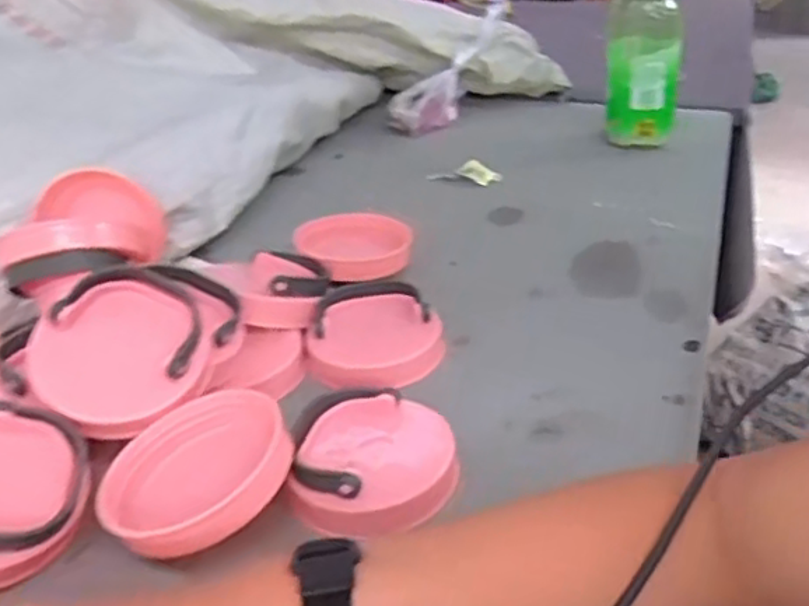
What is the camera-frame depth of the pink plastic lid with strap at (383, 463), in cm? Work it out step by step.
Edges: (289, 474), (459, 472)
Actual span across the view ≈ 9.8 cm
Span in pixels = sqrt((459 - 289)^2 + (474 - 472)^2) = 170 px
Focal length ≈ 790 px
Distance from the camera = focal length * actual span / span in pixels = 790 * 9.8 / 170 = 45.5 cm
